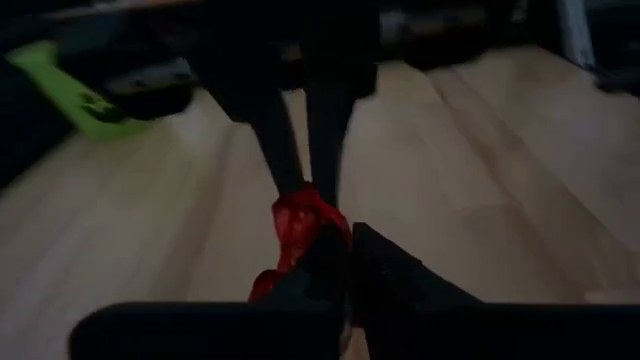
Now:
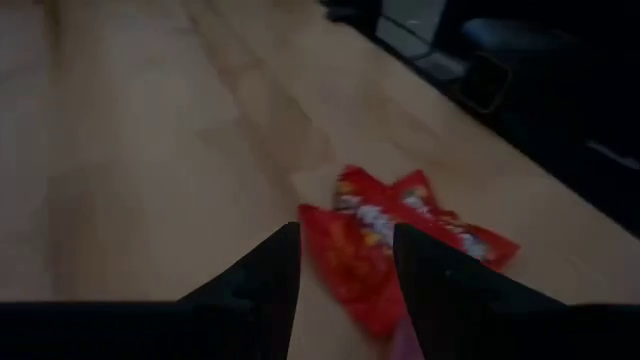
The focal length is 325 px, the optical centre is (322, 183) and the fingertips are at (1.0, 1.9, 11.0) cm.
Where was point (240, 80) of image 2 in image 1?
[499, 161]
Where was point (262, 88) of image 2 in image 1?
[526, 172]
